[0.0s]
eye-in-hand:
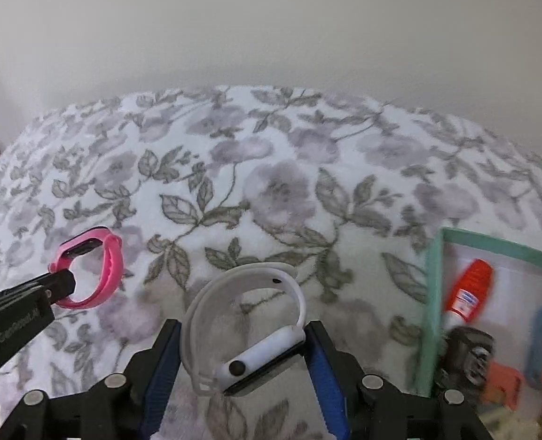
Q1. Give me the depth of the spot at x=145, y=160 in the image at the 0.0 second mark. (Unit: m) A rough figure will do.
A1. about 0.32 meters

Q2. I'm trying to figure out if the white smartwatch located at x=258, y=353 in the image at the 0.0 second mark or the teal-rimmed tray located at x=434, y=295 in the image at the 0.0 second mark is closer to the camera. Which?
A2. the white smartwatch

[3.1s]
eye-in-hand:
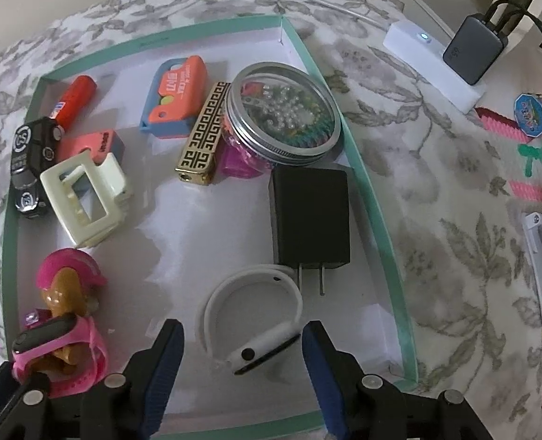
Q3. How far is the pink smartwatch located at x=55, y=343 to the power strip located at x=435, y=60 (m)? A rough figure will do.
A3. about 0.37 meters

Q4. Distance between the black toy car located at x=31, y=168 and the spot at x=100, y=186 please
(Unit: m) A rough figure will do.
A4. about 0.06 meters

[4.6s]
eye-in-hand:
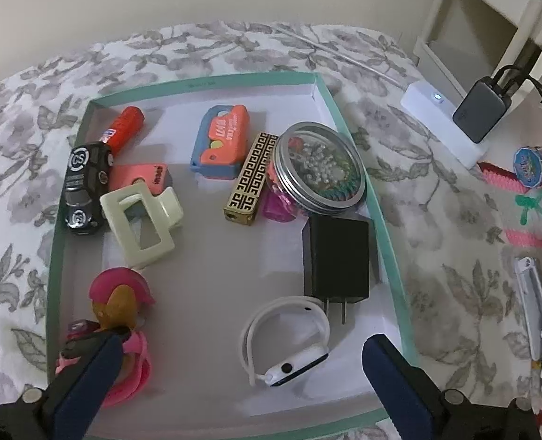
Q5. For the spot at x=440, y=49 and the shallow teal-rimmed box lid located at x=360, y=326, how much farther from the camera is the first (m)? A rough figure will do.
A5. about 0.26 meters

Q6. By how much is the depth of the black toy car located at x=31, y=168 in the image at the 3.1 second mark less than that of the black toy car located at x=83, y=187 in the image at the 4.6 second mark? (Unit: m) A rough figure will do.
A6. 0.03 meters

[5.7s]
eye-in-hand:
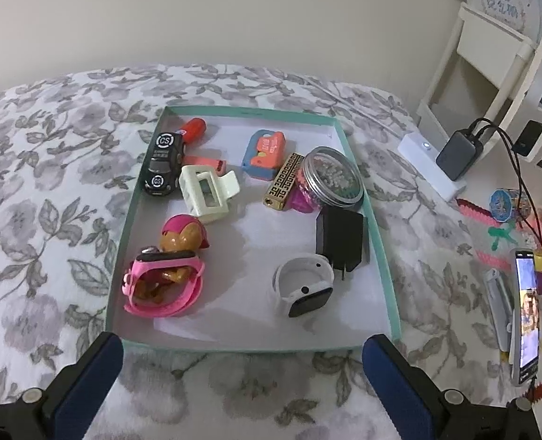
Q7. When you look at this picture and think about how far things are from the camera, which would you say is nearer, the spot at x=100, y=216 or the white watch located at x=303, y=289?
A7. the white watch located at x=303, y=289

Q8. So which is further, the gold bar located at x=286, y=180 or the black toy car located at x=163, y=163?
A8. the gold bar

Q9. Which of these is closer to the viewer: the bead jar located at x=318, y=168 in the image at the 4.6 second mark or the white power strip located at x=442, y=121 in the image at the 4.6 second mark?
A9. the bead jar

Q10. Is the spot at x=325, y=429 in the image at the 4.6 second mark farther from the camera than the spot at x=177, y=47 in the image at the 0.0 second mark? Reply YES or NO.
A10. NO

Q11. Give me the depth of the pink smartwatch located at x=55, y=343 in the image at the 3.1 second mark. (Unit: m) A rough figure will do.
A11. about 0.10 meters

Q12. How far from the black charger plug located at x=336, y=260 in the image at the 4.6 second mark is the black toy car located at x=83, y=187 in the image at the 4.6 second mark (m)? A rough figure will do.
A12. about 0.18 meters

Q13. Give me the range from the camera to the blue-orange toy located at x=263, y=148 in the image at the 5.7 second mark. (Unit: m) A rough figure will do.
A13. about 0.32 meters

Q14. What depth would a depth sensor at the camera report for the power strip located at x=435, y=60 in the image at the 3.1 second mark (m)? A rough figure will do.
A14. about 0.22 meters

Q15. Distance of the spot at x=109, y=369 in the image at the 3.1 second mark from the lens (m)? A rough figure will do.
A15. about 0.14 meters

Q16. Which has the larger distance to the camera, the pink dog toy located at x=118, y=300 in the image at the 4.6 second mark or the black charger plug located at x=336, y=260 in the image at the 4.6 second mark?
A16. the black charger plug

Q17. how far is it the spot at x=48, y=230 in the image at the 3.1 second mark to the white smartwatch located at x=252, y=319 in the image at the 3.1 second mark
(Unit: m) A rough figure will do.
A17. about 0.16 meters

